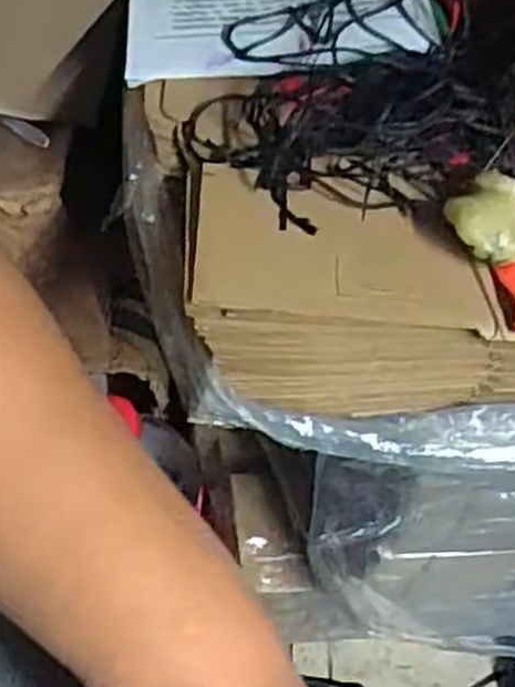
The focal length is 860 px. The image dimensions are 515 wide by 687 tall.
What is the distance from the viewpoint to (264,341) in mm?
361

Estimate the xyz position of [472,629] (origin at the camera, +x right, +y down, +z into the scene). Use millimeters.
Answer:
(131, 175, 534)

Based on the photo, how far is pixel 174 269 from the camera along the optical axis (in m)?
0.39

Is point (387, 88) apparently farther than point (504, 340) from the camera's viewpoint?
Yes

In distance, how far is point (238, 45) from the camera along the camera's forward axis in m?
0.43

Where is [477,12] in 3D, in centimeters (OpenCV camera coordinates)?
(10.7, -16.1, 42.7)

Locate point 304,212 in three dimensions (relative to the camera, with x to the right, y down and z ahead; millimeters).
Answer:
(21, -58, 385)

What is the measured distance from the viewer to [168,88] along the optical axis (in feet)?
1.40

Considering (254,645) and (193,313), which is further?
(193,313)

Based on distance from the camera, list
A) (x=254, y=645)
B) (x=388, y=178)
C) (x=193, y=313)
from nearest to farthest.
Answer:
(x=254, y=645)
(x=193, y=313)
(x=388, y=178)

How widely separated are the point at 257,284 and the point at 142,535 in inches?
6.41

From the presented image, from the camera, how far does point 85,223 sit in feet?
2.04

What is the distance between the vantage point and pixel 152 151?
42.7cm

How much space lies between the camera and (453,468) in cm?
37.4

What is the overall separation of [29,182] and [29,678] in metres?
0.32

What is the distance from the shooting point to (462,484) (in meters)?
0.39

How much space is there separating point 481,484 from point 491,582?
0.13 m

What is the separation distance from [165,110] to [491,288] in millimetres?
179

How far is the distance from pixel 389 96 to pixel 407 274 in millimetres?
91

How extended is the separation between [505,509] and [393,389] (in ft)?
0.32

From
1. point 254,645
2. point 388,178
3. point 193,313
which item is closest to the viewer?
point 254,645

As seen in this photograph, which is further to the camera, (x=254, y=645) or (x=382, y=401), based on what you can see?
(x=382, y=401)

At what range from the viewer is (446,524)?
0.43 meters
